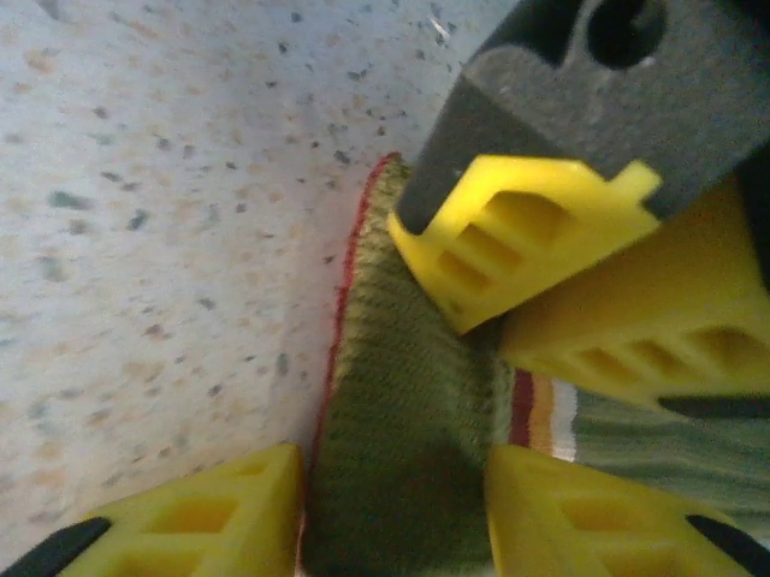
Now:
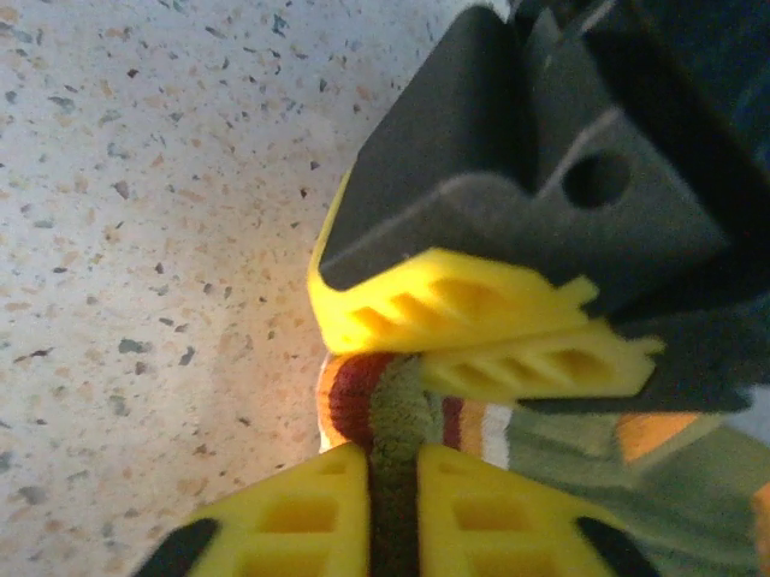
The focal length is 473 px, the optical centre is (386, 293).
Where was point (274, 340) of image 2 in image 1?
[245, 215]
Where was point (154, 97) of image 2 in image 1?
out of view
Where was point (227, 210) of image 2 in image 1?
[189, 55]
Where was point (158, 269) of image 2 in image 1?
[100, 113]
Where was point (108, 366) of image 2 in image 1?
[38, 220]
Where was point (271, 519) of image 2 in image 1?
on the gripper
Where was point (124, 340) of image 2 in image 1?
[58, 192]
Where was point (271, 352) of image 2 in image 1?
[240, 228]
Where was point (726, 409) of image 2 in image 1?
moved
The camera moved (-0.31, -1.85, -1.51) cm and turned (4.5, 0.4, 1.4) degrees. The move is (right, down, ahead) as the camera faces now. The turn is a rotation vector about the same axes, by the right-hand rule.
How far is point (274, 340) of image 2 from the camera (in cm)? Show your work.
In image 1: (245, 215)
Lens distortion: small
Without the rotation = (245, 215) rotated by (-4.5, -0.4, -1.4) degrees = (241, 256)
Disparity in y = 256 - 340 = -84 px
Pixels from centre = 256 - 293 = -37 px
Depth = (focal length * move down - pixels from centre * move ahead) / disparity = (473 * (-1.85) - (-37) * (-1.51)) / (-84) = (-875.05 - 55.87) / (-84) = -930.92 / (-84) = 11.1 cm
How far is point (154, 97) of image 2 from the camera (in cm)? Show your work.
In image 1: out of view, so can't triangulate
Depth: about 10.1 cm
